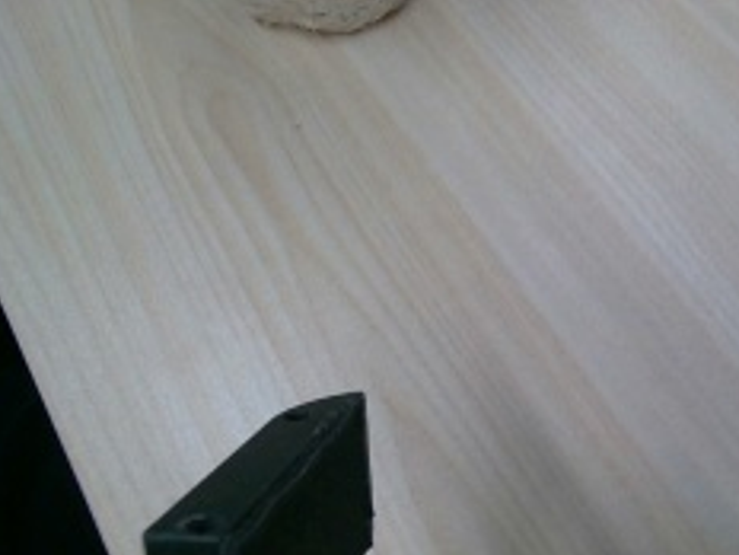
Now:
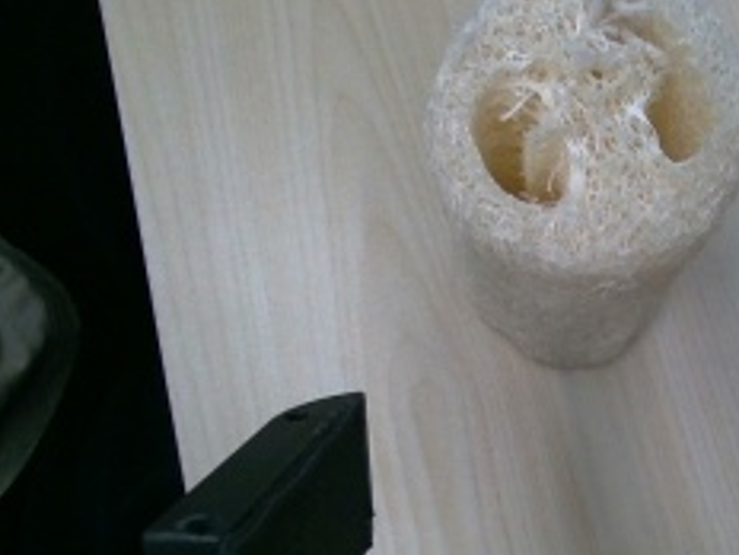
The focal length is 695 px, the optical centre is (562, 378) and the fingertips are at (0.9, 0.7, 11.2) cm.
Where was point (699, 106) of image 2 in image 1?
out of view
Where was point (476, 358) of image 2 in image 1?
[265, 59]
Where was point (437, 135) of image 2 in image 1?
out of view
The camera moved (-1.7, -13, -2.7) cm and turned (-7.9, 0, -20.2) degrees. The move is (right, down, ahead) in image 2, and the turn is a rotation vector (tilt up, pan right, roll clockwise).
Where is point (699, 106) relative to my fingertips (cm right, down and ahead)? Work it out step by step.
In image 1: out of view, so can't triangulate
Depth by eye ≈ 12.8 cm
Right of the camera = (x - centre x) × depth / focal length = (699 - 562) × 12.8 / 695 = 2.5 cm
Down from the camera = (y - centre y) × depth / focal length = (106 - 378) × 12.8 / 695 = -5.0 cm
From the fingertips = (right, down, depth) - fingertips = (2.5, -5.0, 12.8) - (0.9, 0.7, 11.2) = (1.6, -5.7, 1.6) cm
Between the fingers? no
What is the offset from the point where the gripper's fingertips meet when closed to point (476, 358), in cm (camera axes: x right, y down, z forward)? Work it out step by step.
In image 1: (265, 59)
Lens distortion: small
With the camera's turn undone = (265, 59) rotated by (7.9, 0, 20.2) degrees = (396, -158)
Parallax in y = -158 - 358 = -516 px
Pixels from centre = -158 - 378 = -536 px
Depth = (focal length × move down - pixels from centre × move ahead) / parallax = (695 × (-13) - (-536) × (-2.7)) / (-516) = (-9035 - 1447.2) / (-516) = -10482.2 / (-516) = 20.3 cm
Right of the camera = (x - centre x) × depth / focal length = (476 - 562) × 20.3 / 695 = -2.5 cm
Down from the camera = (y - centre y) × depth / focal length = (358 - 378) × 20.3 / 695 = -0.6 cm
From the fingertips = (right, down, depth) - fingertips = (-2.5, -0.6, 20.3) - (0.9, 0.7, 11.2) = (-3.4, -1.3, 9.1) cm
Between the fingers? no
